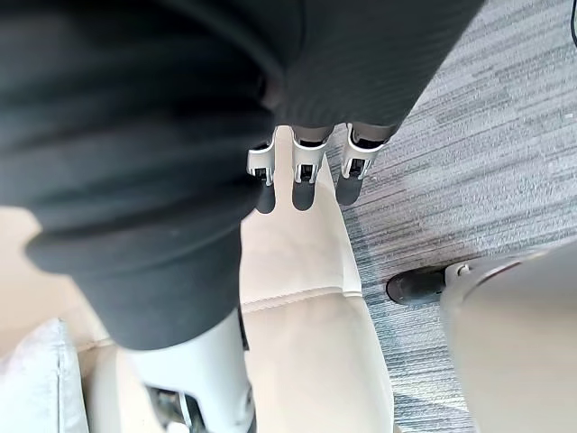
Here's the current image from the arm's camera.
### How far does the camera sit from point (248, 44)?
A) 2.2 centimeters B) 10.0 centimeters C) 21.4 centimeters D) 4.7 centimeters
D

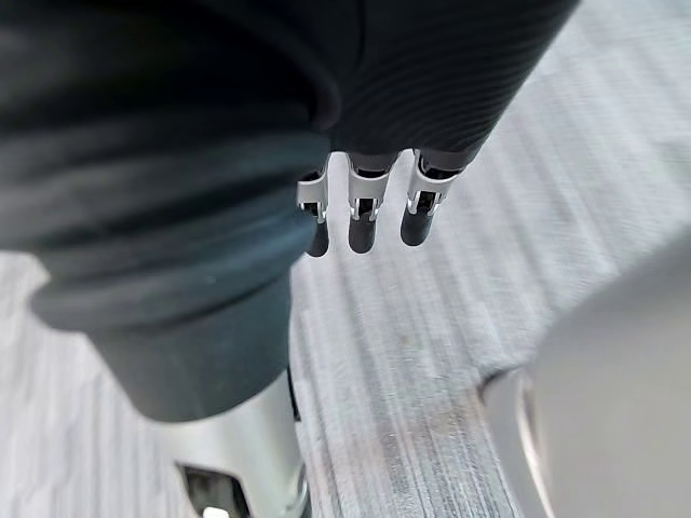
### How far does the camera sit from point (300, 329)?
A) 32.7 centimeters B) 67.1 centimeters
B

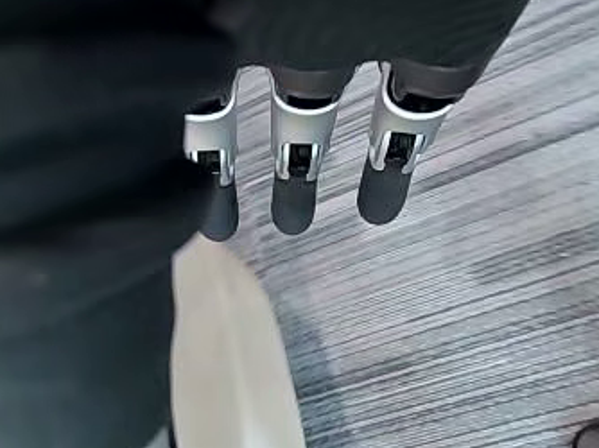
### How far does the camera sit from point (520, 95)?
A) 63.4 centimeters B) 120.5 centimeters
A

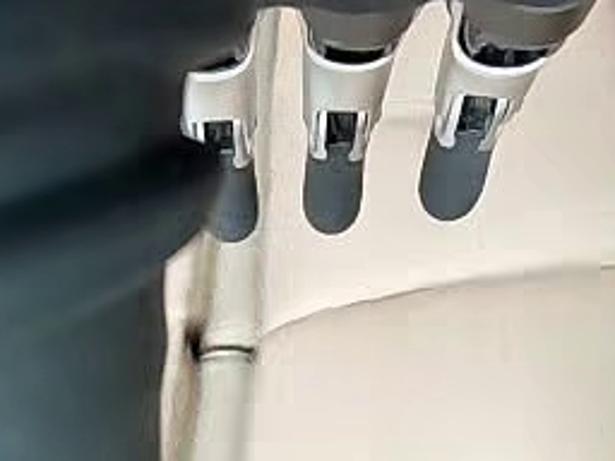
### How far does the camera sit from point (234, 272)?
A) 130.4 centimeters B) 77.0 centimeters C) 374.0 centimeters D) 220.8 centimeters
B

